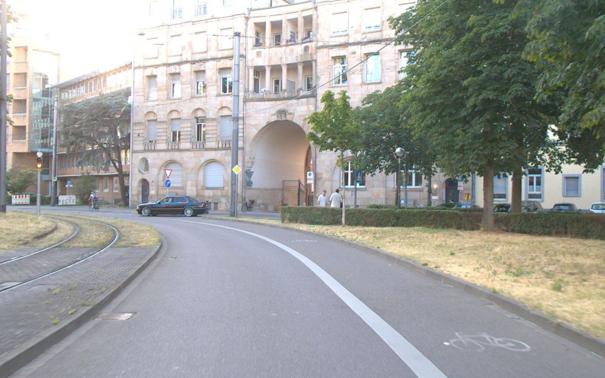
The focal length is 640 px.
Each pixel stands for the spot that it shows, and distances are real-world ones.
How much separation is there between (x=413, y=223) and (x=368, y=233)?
86.5 inches

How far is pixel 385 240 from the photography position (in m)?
22.9

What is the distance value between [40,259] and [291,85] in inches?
1705

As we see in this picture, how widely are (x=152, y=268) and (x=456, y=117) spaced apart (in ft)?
40.5

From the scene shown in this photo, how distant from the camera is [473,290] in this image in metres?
11.0

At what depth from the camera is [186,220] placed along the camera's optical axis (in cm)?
4294

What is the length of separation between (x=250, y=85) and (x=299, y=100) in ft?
17.2

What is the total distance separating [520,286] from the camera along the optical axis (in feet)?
36.3

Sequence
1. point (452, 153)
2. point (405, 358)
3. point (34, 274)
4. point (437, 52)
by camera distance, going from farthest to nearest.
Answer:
point (437, 52) → point (452, 153) → point (34, 274) → point (405, 358)

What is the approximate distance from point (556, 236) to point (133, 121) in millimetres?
50363

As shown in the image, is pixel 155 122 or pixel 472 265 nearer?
pixel 472 265

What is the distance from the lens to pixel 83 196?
72004 millimetres

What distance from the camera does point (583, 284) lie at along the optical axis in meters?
11.1

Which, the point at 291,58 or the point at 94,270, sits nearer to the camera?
the point at 94,270

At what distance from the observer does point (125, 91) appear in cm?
7573

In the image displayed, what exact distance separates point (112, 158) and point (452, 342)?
199 feet

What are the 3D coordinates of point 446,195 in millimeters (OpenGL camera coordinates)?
(11054, -472, -49296)

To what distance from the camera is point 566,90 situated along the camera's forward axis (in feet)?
47.4

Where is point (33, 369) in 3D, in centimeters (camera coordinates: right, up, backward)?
(-261, -167, -616)

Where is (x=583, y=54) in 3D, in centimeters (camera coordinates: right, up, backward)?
(712, 323, -1623)

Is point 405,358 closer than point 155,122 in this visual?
Yes

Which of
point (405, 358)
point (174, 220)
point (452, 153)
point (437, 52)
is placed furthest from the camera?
point (174, 220)

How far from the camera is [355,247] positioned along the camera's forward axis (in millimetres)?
20734
